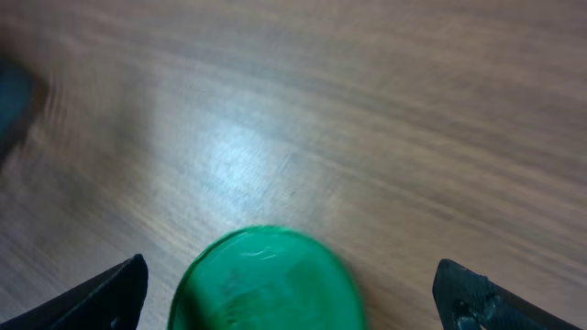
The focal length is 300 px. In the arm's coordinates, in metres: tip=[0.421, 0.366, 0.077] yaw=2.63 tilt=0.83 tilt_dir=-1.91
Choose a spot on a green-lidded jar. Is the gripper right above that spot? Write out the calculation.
Green-lidded jar: pixel (266, 280)
Spot straight below the gripper: (291, 273)
Offset right in the picture: about -0.009 m
Offset up in the picture: about -0.003 m
Picture right, in the arm's axes = (cos(yaw), sin(yaw)) = (cos(2.63), sin(2.63)) = (-0.872, 0.490)
Picture up, in the arm's axes = (-sin(yaw), cos(yaw)) = (-0.490, -0.872)
Move = offset right * picture right + offset up * picture up = -0.009 * (-0.872, 0.490) + (-0.003) * (-0.490, -0.872) = (0.009, -0.002) m
Target = tip + move = (0.421, 0.366) + (0.009, -0.002) = (0.430, 0.364) m
Length of the move = sqrt(0.009^2 + (-0.002)^2) = 0.009 m
Lined up (within 0.02 m)? 0.009 < 0.02, so yes
